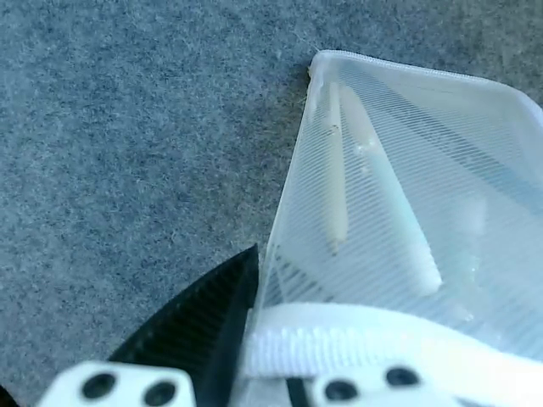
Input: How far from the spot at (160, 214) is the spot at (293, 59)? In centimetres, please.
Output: ~14.9 cm
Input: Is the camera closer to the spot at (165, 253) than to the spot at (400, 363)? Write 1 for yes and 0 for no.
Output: 0
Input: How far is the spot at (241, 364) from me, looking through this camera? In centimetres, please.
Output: ~9.9 cm
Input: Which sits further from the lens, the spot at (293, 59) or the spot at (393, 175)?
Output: The spot at (293, 59)
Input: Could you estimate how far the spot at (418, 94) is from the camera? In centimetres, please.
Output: ~27.3 cm
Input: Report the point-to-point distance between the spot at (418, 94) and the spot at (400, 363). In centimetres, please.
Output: ~23.8 cm
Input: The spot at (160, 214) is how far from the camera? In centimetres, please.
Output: ~28.1 cm
